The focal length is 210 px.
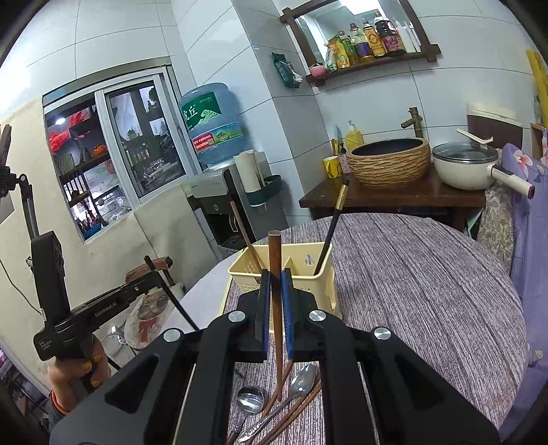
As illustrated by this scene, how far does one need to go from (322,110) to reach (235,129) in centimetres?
53.9

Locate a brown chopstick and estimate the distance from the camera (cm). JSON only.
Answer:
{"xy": [274, 253], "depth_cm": 12.3}

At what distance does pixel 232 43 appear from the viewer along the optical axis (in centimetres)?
73.6

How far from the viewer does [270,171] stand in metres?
1.037

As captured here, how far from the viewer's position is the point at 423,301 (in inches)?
10.86

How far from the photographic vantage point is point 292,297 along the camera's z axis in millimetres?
97

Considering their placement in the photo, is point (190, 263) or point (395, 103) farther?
point (190, 263)

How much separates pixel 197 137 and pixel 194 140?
0.093 feet

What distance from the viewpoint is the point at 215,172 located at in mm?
881

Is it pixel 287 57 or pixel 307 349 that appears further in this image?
pixel 287 57

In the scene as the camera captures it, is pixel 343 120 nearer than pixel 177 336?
No

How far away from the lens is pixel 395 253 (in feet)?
1.347

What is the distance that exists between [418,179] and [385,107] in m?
0.443

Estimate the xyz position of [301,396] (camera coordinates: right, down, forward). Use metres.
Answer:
(0.037, 0.241, 0.214)

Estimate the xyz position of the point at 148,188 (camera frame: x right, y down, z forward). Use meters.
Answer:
(-0.652, -0.171, 0.945)

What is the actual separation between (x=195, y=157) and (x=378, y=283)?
1100mm

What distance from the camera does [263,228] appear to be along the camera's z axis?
1.016 m

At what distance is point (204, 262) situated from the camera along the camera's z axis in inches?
44.40
